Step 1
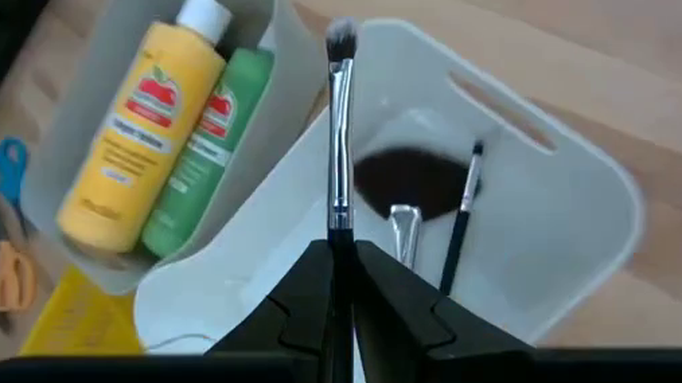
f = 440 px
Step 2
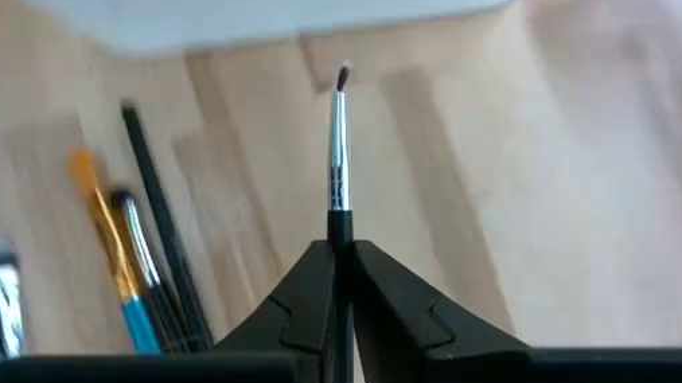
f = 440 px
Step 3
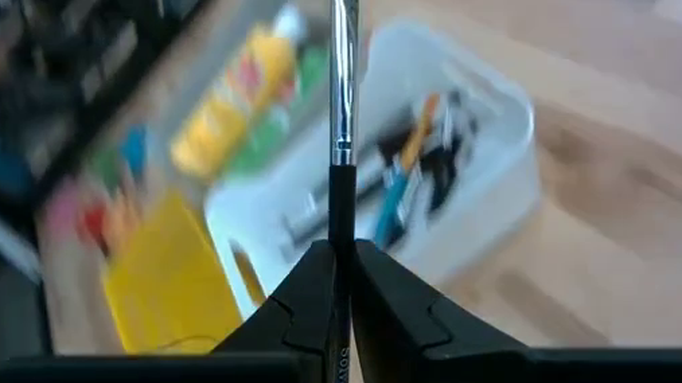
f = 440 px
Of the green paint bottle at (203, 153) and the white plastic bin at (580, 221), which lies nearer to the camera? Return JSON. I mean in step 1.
{"result": "white plastic bin"}
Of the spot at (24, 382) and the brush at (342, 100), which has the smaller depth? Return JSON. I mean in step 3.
{"result": "spot at (24, 382)"}
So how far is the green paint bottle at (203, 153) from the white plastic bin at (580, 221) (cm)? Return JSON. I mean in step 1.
{"result_cm": 20.1}
